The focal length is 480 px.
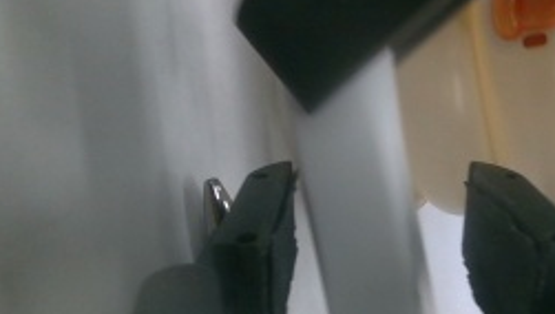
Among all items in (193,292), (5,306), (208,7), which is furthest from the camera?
(208,7)

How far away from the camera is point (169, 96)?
0.123m

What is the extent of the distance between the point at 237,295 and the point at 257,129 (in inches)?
3.49

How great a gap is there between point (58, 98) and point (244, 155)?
58 mm

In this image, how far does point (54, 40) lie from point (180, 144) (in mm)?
37

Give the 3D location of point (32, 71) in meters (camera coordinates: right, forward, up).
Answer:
(-0.044, 0.095, 0.015)

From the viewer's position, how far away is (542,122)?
13.1 cm

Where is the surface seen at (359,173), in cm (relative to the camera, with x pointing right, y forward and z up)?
(1.5, 8.6, -0.3)

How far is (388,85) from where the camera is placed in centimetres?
8.5

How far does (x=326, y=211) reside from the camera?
8.9cm

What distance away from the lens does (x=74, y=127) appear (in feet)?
0.328

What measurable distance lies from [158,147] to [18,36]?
3.6 cm

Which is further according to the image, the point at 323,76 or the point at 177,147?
the point at 177,147

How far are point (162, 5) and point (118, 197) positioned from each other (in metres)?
0.051

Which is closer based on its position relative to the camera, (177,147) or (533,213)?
(533,213)

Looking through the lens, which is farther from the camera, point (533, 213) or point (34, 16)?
point (34, 16)

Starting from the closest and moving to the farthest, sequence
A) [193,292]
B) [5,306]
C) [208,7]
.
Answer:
[193,292] → [5,306] → [208,7]

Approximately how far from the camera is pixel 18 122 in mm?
91

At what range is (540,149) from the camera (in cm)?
13.5

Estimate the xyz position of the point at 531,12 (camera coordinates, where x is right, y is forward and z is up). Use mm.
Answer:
(68, 122, 39)

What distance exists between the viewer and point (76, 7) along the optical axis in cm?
10.4

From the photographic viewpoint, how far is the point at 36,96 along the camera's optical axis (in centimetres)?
9.5

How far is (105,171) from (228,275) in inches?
1.88
